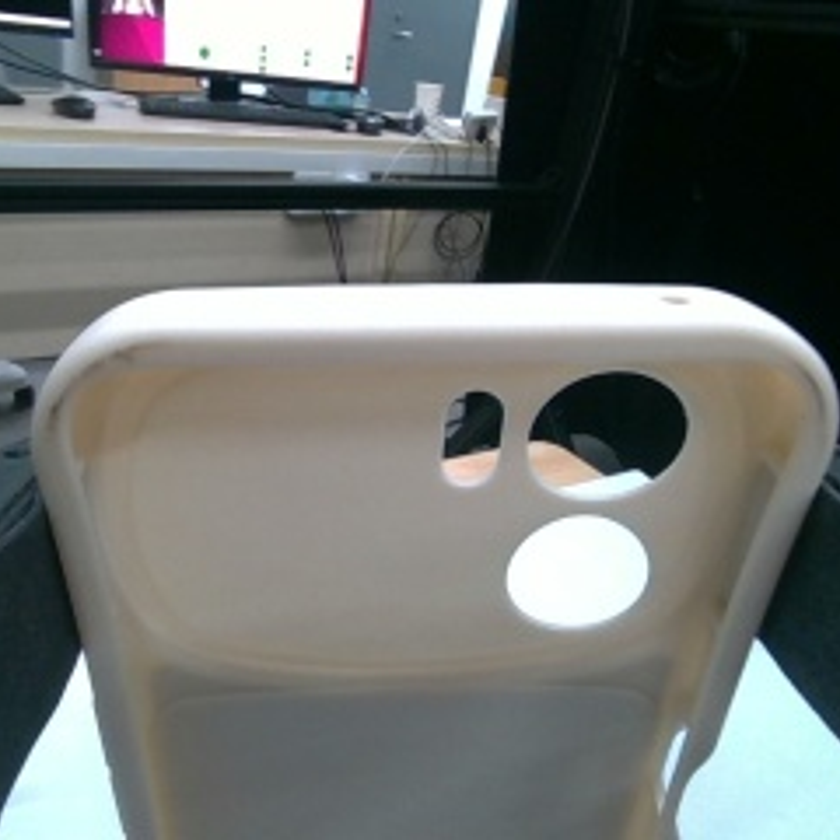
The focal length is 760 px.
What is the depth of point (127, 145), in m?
1.324
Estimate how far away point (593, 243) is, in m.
1.490
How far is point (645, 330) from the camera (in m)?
0.069
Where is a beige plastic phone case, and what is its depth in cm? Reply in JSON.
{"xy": [362, 691], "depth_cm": 8.9}
